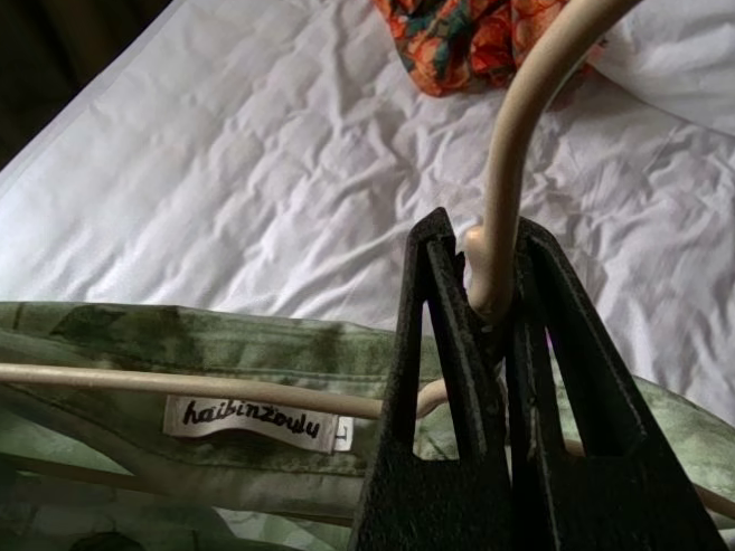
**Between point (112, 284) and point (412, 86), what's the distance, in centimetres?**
That's roughly 43.3 cm.

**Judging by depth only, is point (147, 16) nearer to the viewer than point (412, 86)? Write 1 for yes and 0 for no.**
0

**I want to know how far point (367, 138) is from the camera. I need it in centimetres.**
Estimated at 88.6 cm.

